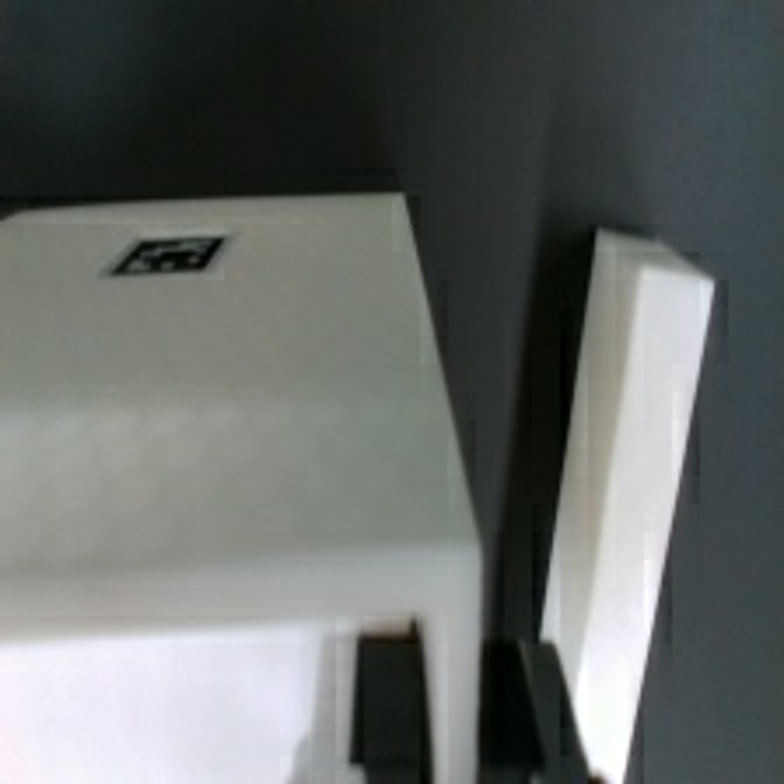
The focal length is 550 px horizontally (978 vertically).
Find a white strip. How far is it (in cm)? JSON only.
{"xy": [645, 313], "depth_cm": 14.8}
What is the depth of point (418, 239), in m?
0.171
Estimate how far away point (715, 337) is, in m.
0.182
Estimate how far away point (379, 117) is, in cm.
16.4
